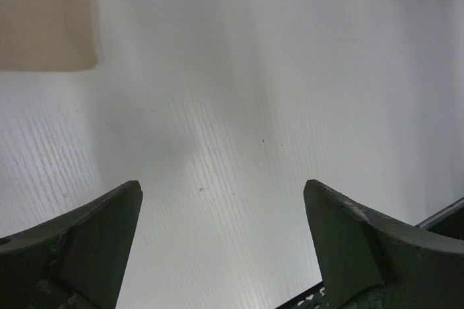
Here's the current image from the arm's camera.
Along the approach axis only, how far from the fingertips to the tan cloth at pixel (11, 30), in inches?
approx. 3.2 inches
Is the tan cloth at pixel (11, 30) located on the left relative to the gripper in this image? (Y/N)
Y
